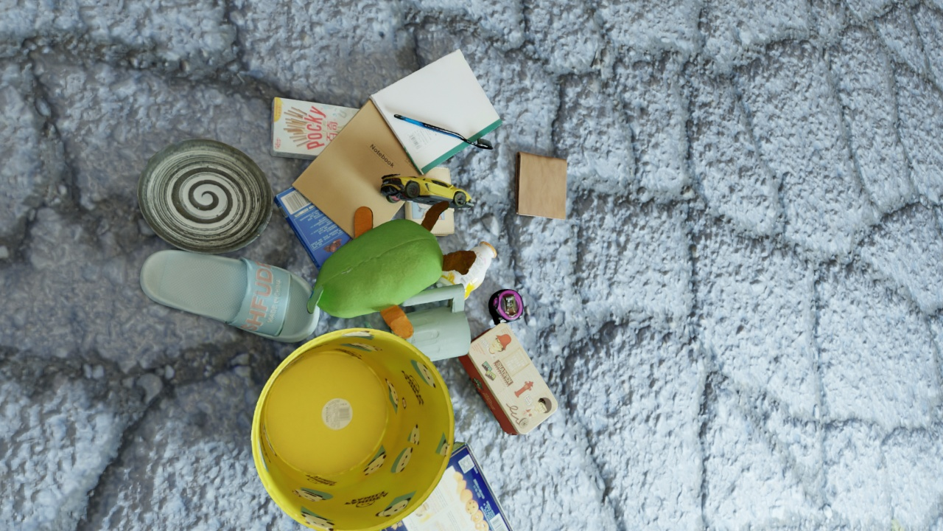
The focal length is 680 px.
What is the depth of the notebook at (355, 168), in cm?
105.3
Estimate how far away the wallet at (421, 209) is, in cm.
111.0
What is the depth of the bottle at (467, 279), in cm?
109.8
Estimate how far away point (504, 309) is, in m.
1.111
